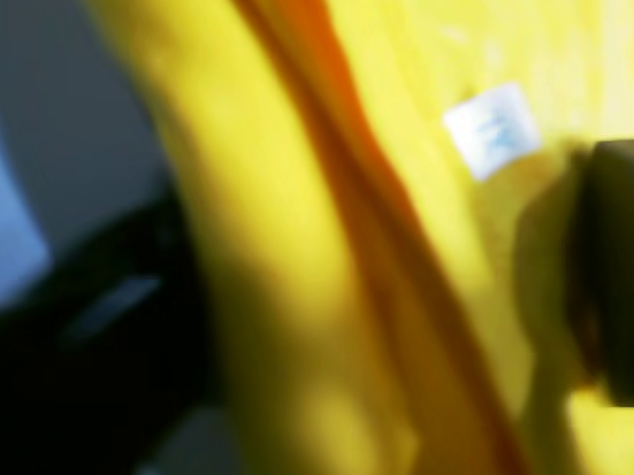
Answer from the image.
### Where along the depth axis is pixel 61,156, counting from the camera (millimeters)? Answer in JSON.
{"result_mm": 97}

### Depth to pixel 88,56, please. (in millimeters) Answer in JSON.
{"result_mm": 98}

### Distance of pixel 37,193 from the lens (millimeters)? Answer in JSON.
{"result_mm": 95}

